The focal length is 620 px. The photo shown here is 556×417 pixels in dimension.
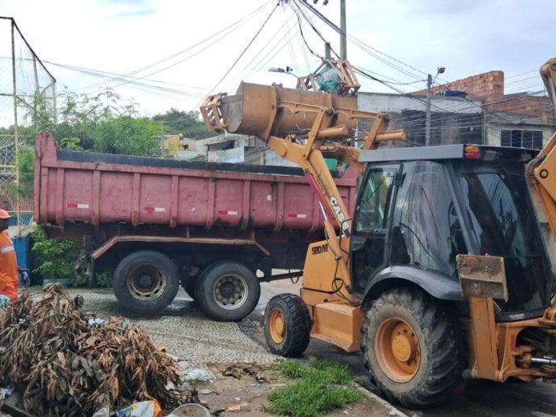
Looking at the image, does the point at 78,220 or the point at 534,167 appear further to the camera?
the point at 78,220

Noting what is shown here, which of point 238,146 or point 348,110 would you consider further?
point 238,146

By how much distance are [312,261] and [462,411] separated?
2.52 m

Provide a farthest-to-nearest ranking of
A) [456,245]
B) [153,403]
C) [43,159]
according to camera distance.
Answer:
1. [43,159]
2. [456,245]
3. [153,403]

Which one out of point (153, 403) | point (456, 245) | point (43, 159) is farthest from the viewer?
point (43, 159)

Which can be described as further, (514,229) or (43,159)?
(43,159)

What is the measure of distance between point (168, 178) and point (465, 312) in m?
5.24

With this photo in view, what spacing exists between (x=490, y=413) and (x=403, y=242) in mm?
1594

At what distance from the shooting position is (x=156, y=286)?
904 cm

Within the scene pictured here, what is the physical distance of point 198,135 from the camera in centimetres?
4749

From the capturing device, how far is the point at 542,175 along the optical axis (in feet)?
14.1

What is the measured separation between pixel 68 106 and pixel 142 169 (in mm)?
5557

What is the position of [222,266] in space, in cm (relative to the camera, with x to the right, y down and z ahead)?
(-81, 86, 928)

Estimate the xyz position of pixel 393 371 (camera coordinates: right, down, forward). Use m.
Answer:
(0.97, 1.37, 5.22)

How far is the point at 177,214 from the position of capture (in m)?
9.00

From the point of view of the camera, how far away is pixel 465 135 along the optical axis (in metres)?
21.5

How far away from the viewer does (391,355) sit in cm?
533

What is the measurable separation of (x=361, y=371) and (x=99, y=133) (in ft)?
29.1

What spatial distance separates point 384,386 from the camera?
5.16m

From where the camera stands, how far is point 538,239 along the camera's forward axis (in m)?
5.05

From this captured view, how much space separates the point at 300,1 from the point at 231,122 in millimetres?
10116

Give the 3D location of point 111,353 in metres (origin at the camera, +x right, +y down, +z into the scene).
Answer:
(-1.15, 1.01, 4.41)

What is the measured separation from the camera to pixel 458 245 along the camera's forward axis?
489 cm
